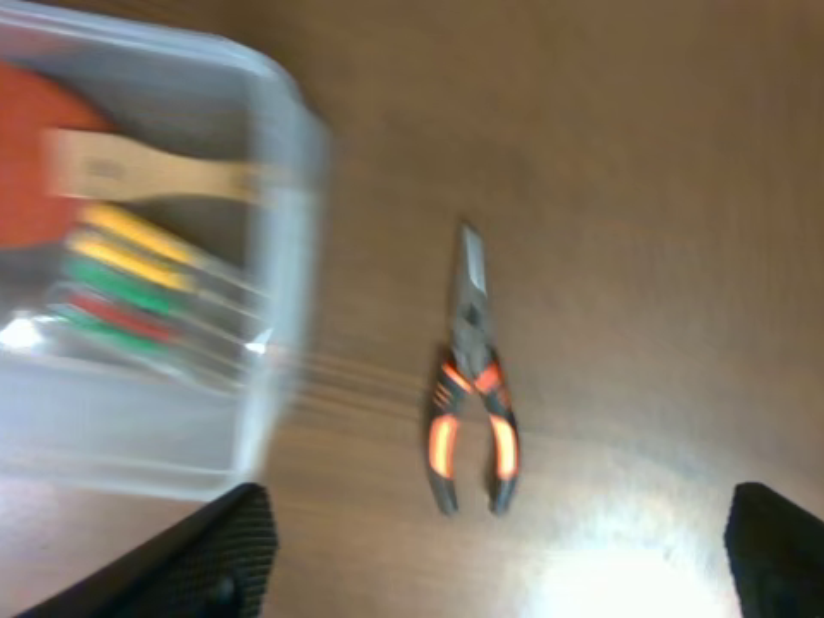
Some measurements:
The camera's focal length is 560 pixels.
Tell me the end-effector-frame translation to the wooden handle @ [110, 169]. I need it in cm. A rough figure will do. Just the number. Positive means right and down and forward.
(-20, -2, 22)

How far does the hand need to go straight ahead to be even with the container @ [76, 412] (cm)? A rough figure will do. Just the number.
20

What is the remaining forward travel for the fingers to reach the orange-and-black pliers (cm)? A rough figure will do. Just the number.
21

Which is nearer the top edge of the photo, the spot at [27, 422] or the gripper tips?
the spot at [27, 422]

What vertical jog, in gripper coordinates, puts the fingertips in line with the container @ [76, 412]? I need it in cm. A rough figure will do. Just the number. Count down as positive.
12

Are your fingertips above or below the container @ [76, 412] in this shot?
below

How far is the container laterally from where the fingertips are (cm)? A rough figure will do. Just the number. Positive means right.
-25

